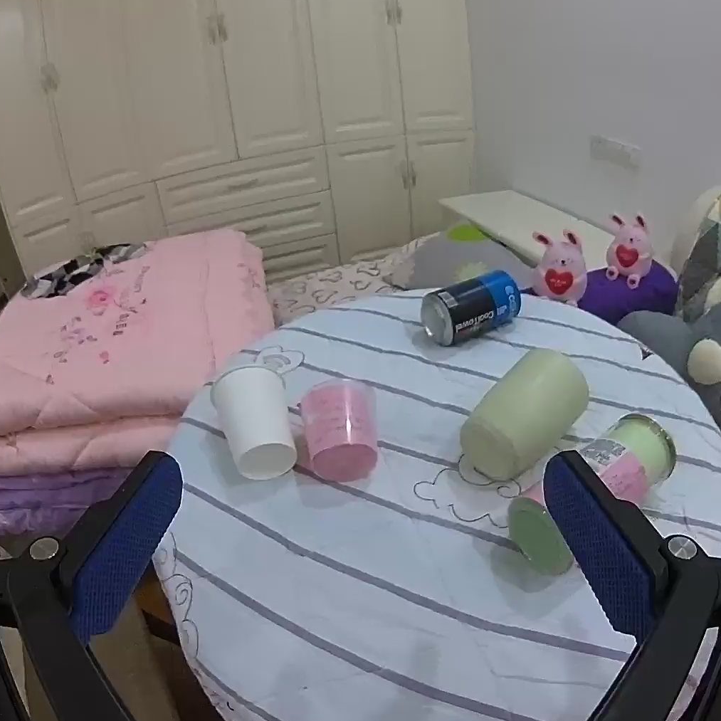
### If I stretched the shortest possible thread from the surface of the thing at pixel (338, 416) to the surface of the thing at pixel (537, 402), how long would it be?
roughly 6.7 cm

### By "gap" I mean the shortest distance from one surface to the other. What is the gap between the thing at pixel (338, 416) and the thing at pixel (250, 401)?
roughly 1.0 cm

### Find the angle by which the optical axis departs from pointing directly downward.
roughly 54 deg

